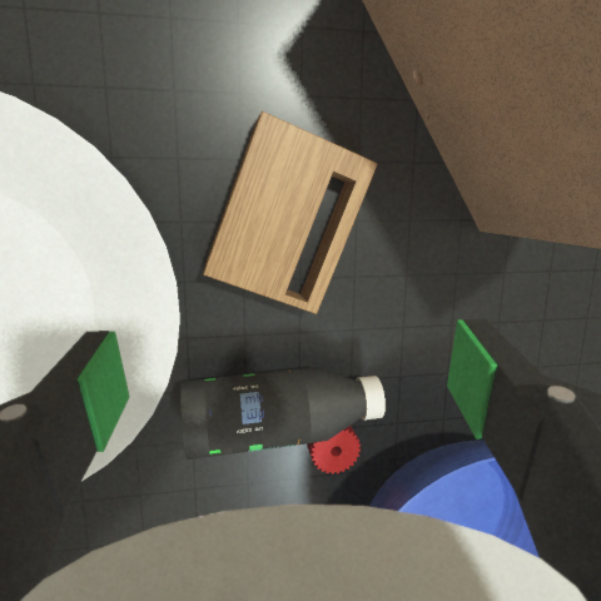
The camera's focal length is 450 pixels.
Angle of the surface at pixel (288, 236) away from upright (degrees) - 90°
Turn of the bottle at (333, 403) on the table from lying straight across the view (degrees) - 2°
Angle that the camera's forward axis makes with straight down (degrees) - 17°
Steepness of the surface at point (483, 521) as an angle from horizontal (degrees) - 0°
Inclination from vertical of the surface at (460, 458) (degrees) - 10°
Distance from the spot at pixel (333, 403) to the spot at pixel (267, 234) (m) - 0.118 metres
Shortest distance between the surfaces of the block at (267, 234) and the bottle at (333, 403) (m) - 0.040 metres
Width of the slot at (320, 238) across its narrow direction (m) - 0.016 metres
